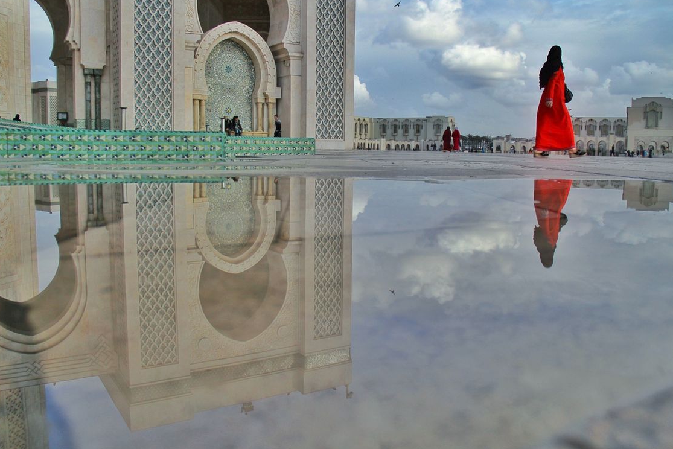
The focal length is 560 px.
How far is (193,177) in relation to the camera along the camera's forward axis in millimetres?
3542

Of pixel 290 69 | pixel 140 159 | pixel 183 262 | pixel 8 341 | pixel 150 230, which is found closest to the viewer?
pixel 8 341

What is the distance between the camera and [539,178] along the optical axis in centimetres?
377

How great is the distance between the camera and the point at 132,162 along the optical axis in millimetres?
5798

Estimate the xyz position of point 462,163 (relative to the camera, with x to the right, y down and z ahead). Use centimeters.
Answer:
(151, -73, 666)

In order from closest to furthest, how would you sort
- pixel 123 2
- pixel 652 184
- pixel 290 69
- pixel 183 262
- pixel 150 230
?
pixel 183 262, pixel 150 230, pixel 652 184, pixel 123 2, pixel 290 69

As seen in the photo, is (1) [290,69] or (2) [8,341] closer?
(2) [8,341]

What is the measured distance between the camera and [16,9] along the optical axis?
13.0 meters

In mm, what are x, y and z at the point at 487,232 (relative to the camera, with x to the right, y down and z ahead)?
(416, 22, 1529)

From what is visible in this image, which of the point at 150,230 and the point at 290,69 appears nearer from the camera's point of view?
the point at 150,230

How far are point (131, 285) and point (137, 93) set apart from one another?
8487 millimetres

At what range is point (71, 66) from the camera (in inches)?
452

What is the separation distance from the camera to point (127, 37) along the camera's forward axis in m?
8.45

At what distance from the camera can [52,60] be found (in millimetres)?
11333

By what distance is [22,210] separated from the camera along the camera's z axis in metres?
2.07

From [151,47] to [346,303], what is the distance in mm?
8798

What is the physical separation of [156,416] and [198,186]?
8.54 feet

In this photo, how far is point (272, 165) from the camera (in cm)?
520

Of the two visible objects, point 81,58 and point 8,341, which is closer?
point 8,341

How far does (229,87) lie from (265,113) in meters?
0.81

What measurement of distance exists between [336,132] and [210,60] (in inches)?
103

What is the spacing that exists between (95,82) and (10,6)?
5707 millimetres

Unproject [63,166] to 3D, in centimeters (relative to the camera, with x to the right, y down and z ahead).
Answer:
(-230, -49, 473)
